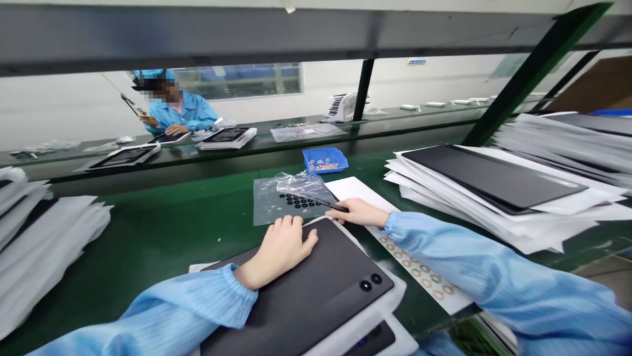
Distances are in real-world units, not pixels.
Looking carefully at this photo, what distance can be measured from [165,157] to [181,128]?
0.344 meters

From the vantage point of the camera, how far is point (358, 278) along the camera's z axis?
0.222 m

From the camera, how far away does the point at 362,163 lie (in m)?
0.539

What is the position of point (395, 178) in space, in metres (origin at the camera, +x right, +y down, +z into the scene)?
(0.202, 0.001, 0.420)

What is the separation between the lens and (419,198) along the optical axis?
37.0cm

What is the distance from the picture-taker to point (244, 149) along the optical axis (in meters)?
0.747

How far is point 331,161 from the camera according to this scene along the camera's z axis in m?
0.569

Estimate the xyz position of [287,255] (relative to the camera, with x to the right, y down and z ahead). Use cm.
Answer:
(-4.1, 14.4, 21.6)

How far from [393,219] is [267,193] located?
293 mm

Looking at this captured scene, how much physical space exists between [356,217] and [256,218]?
20.7 cm

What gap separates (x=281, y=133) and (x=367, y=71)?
2.129ft

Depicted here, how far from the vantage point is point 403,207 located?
37.0 centimetres

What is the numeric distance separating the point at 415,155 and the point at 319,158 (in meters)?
0.283

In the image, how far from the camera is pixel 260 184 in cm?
44.0

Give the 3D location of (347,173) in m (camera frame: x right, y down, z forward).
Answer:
(0.096, -0.017, 0.484)

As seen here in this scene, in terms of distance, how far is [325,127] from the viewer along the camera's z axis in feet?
3.156

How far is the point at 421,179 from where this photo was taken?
37.8cm

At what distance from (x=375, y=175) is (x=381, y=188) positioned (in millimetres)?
63
